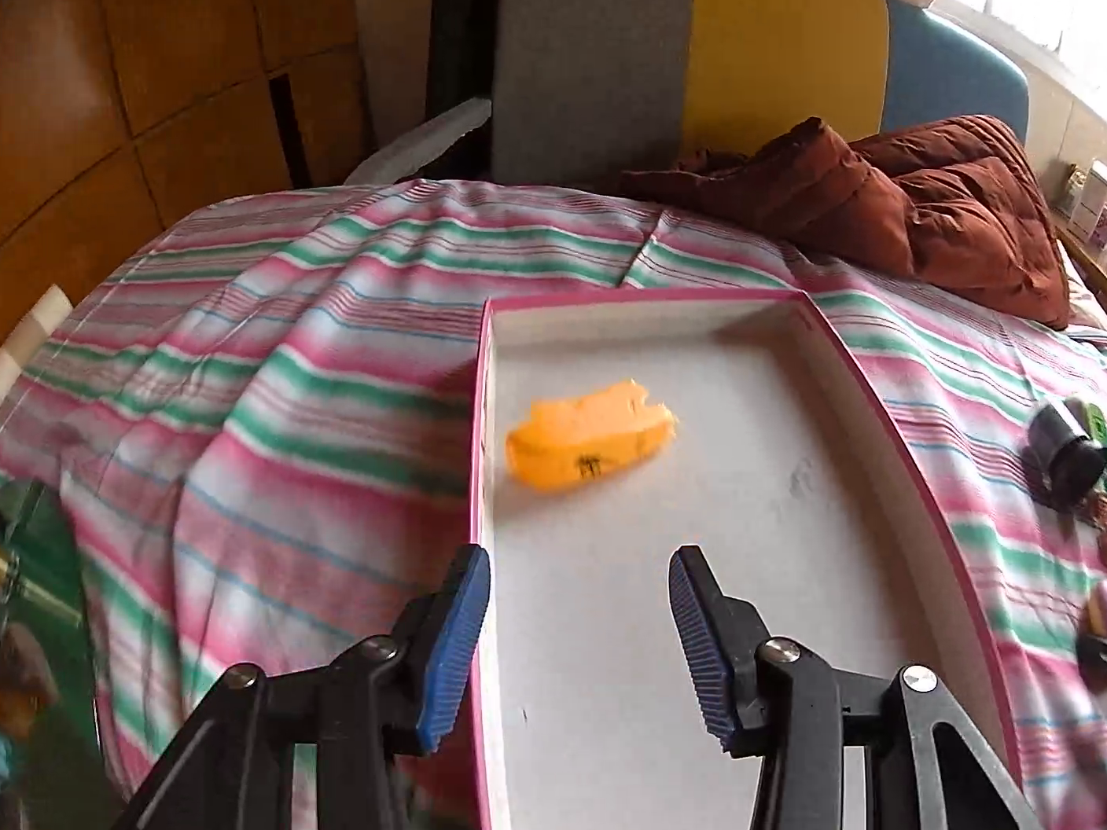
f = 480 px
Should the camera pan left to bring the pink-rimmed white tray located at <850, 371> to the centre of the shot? no
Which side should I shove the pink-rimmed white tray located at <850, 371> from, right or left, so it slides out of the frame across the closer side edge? left
